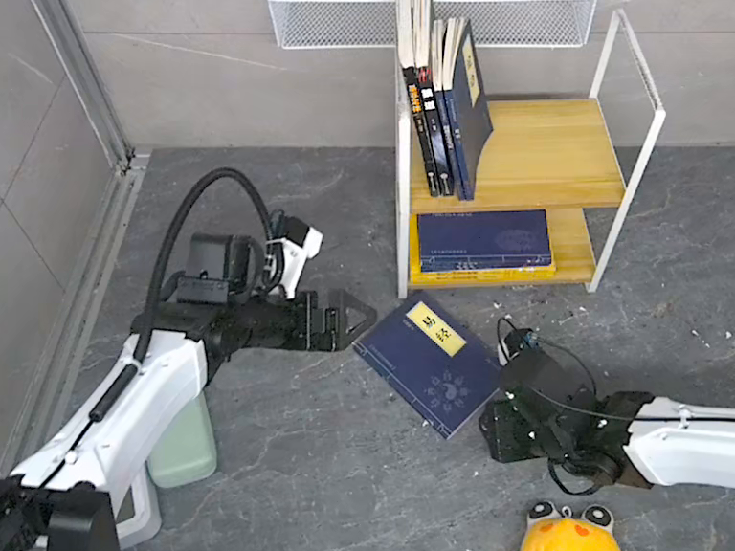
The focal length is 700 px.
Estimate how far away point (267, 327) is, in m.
0.734
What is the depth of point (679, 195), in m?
1.178
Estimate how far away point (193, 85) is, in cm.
115.9
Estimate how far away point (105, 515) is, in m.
0.433
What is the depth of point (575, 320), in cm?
101.9
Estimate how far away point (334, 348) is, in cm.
74.5
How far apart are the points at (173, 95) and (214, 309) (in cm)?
65.9
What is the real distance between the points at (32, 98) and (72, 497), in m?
0.806
